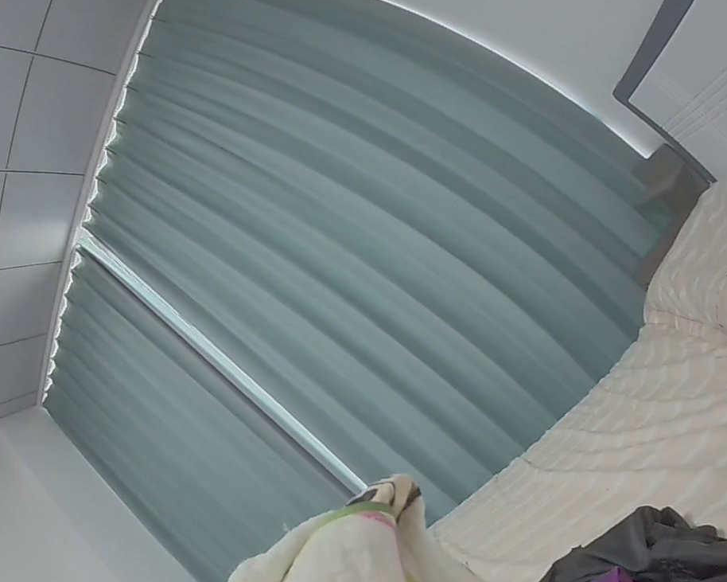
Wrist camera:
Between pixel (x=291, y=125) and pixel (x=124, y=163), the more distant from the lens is pixel (x=124, y=163).
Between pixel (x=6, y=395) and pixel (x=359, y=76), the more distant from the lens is pixel (x=6, y=395).
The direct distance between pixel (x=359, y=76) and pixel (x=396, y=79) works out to 0.15 metres.
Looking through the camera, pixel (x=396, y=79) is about 1.66 metres away.
